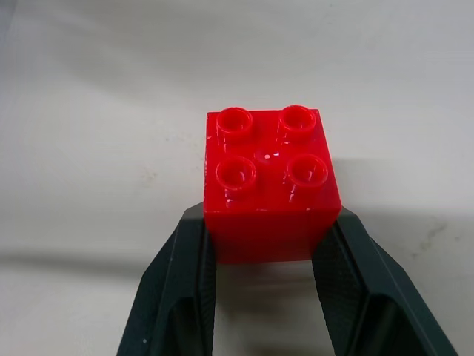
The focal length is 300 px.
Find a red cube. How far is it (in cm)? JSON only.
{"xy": [272, 202], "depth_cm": 6.8}
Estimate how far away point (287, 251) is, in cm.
8.2
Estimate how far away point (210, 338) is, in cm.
7.1
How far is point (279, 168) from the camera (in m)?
0.073
